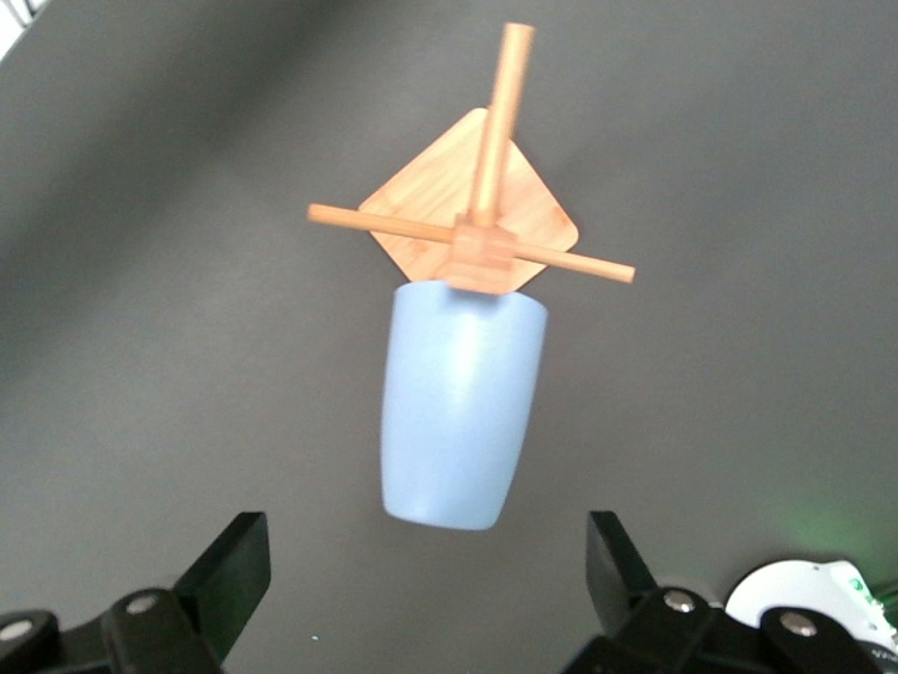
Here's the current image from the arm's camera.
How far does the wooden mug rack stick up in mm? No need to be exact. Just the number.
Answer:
353
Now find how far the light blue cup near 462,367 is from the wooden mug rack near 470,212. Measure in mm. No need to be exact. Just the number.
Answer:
67
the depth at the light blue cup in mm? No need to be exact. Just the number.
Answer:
235
